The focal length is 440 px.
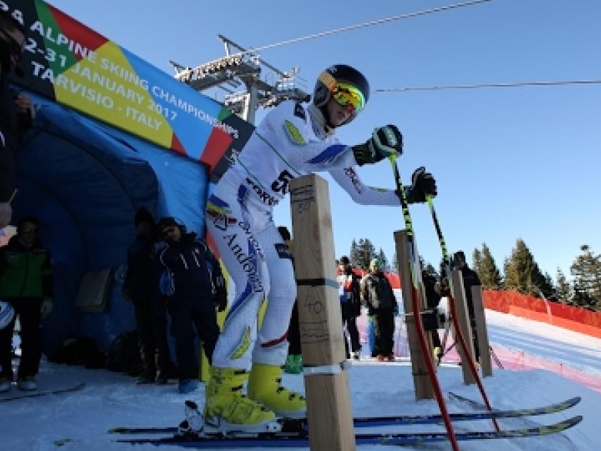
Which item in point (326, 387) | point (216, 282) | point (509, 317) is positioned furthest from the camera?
point (509, 317)

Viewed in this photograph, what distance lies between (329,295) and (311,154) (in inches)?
46.6

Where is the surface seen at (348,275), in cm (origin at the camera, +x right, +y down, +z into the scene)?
(112, 114, 1000)

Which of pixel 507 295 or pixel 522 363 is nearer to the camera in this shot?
pixel 522 363

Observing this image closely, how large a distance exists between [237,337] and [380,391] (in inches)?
92.6

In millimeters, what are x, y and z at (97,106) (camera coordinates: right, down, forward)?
(-2444, -1439, 5584)

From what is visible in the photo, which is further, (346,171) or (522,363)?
(522,363)

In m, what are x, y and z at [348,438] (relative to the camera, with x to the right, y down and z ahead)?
(0.19, 0.83, 1.70)

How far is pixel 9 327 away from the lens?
207 inches

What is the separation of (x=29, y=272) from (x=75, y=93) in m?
2.16

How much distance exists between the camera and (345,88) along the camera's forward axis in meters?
2.94

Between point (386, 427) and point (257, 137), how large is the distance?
2.10m

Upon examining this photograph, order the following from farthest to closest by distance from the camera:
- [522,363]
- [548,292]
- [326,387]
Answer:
1. [548,292]
2. [522,363]
3. [326,387]

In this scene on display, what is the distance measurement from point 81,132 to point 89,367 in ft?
13.1

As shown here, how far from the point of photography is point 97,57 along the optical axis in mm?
5645

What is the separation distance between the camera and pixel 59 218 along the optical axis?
812 cm

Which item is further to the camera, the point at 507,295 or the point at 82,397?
the point at 507,295

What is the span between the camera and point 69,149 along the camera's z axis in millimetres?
6478

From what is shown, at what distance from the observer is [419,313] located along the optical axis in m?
2.28

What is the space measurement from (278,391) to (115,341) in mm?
4908

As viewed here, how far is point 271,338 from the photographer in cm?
288

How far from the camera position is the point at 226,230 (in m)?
2.97

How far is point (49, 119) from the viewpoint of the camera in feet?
17.1
